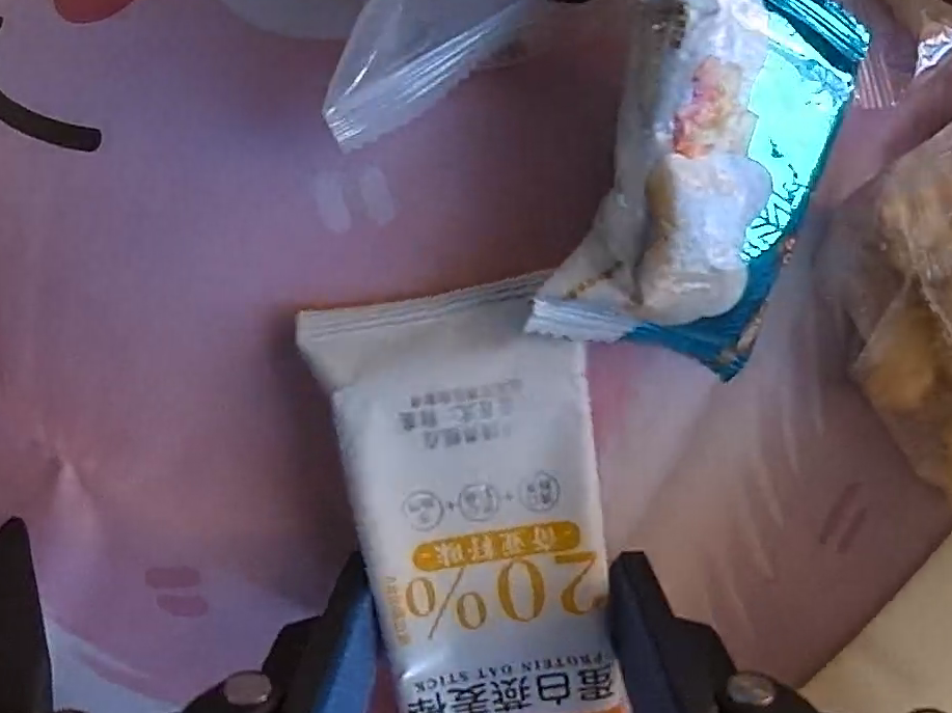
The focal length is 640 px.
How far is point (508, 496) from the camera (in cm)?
10.3
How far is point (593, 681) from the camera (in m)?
0.105
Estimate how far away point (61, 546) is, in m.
0.114
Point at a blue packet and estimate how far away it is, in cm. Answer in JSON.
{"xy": [744, 59], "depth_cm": 8.4}
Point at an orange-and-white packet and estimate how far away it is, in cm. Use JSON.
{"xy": [462, 415], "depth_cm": 10.3}
